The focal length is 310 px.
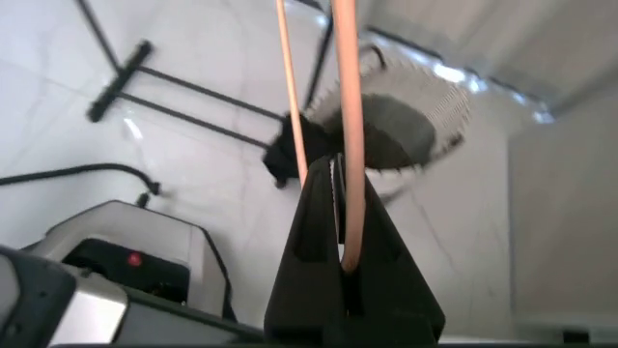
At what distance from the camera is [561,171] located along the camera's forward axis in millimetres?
1128

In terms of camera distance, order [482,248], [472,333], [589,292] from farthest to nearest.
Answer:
[482,248]
[472,333]
[589,292]

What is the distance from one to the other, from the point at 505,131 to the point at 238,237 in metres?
1.30

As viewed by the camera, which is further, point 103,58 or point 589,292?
point 103,58

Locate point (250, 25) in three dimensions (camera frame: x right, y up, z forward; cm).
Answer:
(-25.6, 68.4, 143.3)

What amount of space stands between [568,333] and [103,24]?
2.11 meters

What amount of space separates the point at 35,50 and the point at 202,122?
27.42 inches

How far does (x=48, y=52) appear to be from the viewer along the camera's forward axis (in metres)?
1.19

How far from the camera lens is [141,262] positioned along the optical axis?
71.9 centimetres

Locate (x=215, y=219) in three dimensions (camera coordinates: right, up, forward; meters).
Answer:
(-0.305, -0.154, 1.055)

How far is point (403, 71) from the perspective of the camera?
889 mm

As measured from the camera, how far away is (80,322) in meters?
0.28

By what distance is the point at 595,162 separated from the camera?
1022 millimetres

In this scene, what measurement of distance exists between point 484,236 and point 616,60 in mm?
920

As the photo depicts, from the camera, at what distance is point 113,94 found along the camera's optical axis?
1143 millimetres

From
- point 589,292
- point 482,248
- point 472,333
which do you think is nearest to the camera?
point 589,292

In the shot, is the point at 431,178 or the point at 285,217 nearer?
the point at 285,217

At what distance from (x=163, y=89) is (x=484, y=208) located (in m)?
1.37

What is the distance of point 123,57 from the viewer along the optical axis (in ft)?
4.08

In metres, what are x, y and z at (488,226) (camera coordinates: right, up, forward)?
(0.724, -0.209, 1.232)

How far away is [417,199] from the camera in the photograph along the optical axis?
122.6 centimetres

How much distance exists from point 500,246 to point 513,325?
27.7cm
